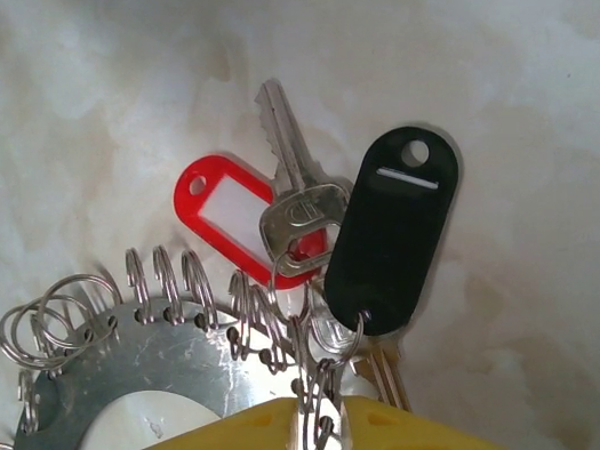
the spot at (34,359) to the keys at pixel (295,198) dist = 4.6 in
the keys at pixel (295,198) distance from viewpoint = 4.6 in
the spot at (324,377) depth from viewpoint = 4.3 in
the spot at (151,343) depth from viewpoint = 5.4 in
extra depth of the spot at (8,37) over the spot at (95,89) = 1.0 in
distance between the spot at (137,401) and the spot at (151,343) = 0.8 in
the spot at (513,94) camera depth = 3.8 in
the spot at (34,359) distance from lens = 6.3 in
